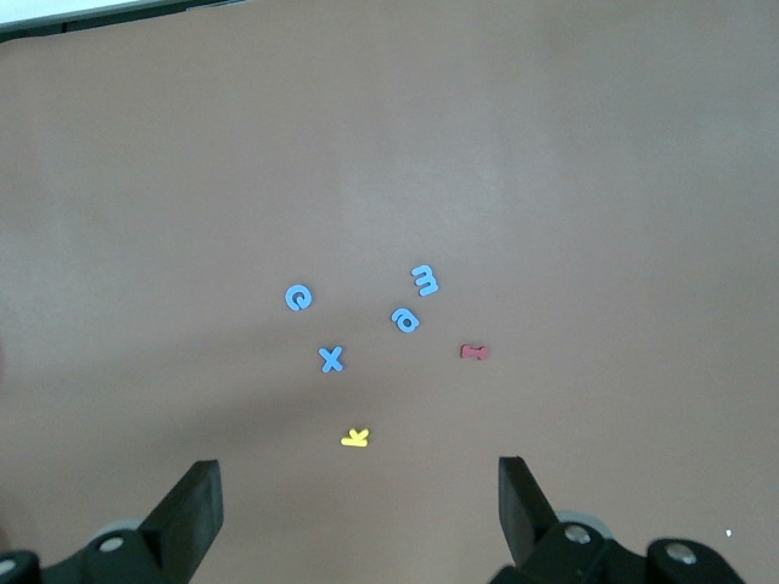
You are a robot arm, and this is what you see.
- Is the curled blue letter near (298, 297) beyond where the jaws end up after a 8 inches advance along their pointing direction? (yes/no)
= Yes
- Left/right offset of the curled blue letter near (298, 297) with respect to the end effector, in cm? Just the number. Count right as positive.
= -10.3
